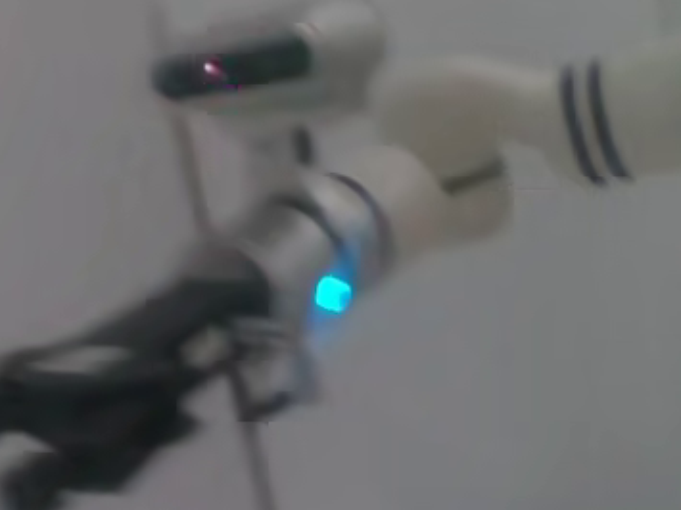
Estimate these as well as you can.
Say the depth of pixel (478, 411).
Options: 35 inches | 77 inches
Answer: 35 inches
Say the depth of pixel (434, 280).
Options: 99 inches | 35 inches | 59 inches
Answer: 35 inches
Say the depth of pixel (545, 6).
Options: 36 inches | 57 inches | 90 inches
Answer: 36 inches
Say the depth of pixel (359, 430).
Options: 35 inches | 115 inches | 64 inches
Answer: 35 inches
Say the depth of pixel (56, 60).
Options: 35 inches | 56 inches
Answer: 35 inches
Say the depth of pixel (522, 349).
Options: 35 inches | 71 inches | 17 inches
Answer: 35 inches
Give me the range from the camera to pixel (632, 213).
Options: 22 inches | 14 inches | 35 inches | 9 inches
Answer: 35 inches
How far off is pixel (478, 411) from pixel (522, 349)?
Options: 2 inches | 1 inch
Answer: 2 inches
